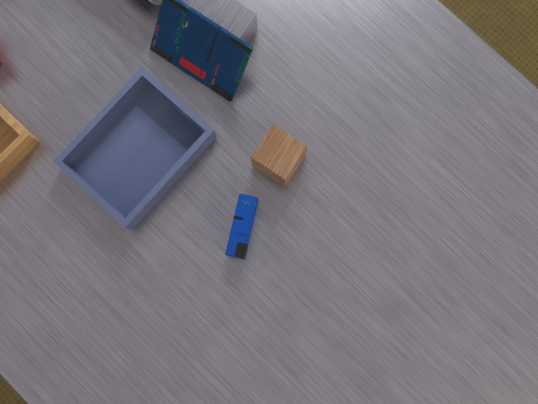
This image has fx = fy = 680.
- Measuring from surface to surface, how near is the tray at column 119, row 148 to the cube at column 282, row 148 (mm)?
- 50 mm
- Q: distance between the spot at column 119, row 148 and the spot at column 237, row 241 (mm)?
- 166 mm
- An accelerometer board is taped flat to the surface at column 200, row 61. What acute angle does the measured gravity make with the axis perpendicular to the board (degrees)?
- 52 degrees
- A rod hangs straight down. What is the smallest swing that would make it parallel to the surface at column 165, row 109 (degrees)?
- 90 degrees
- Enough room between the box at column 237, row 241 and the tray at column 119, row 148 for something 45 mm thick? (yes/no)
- Yes
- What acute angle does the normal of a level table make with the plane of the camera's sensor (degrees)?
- 82 degrees
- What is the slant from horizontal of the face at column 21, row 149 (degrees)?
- 89 degrees
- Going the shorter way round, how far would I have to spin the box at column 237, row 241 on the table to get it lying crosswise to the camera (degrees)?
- 77 degrees
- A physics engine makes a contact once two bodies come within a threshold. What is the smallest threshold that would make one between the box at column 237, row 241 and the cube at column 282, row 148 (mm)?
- 28 mm
